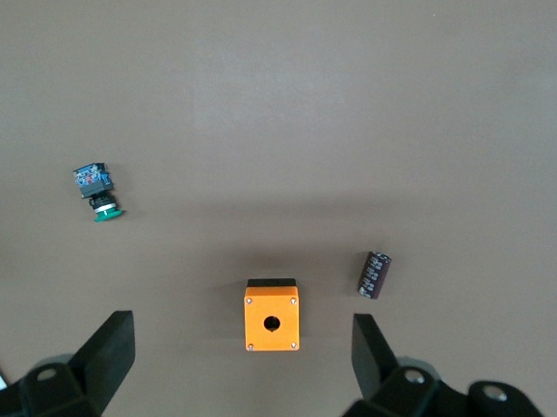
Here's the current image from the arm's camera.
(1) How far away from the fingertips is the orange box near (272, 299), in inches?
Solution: about 13.5 inches
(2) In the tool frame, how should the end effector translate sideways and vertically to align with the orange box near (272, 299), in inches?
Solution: right 0.6 inches, then down 5.0 inches
